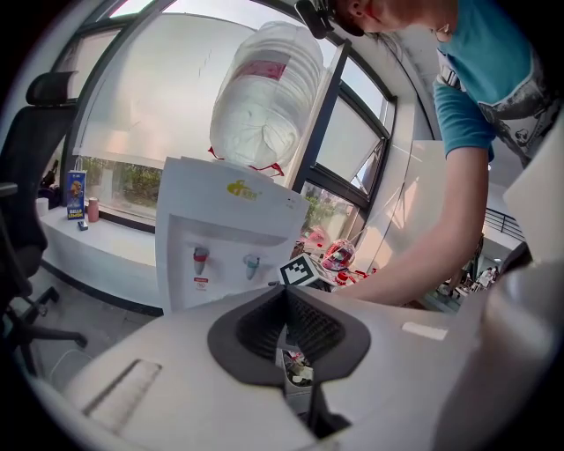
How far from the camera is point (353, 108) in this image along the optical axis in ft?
2.917

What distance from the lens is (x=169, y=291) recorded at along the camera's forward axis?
0.743 feet

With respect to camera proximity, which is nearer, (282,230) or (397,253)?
(282,230)

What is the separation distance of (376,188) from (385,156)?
382 mm

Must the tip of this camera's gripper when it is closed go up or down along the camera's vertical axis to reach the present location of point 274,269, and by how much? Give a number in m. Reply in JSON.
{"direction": "down", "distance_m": 0.064}

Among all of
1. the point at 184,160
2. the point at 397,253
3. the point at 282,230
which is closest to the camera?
the point at 184,160

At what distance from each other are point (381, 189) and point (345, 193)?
50.5cm

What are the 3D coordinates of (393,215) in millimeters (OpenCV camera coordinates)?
(1021, -67, 1031)

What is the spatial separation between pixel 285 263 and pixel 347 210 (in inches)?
52.17

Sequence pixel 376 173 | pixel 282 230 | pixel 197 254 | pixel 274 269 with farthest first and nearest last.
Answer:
1. pixel 376 173
2. pixel 274 269
3. pixel 282 230
4. pixel 197 254

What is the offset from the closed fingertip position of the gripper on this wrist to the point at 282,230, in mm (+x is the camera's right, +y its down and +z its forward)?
(-11, -37, 173)

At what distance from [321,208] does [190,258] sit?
1.145 meters

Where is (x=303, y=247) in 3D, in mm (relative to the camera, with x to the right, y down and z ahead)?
(142, 182, 931)

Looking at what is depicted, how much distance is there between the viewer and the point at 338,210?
4.287 ft

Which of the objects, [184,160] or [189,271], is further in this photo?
[189,271]

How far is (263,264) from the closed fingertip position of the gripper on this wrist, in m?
0.206

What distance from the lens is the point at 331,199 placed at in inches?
47.56

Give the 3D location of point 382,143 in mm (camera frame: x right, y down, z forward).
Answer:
(1081, -868, 1121)

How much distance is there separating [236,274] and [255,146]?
0.285 meters

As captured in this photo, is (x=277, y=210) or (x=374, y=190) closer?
(x=277, y=210)

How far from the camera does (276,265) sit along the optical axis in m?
0.319

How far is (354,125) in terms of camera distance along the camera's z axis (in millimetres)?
969

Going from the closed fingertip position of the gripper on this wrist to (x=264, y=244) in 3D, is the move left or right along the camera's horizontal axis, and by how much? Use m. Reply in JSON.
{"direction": "left", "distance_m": 0.049}

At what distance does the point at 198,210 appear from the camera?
20.6 cm

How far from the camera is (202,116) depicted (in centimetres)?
58.1

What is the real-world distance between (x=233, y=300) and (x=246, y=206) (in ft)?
0.592

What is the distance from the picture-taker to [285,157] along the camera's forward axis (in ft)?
1.059
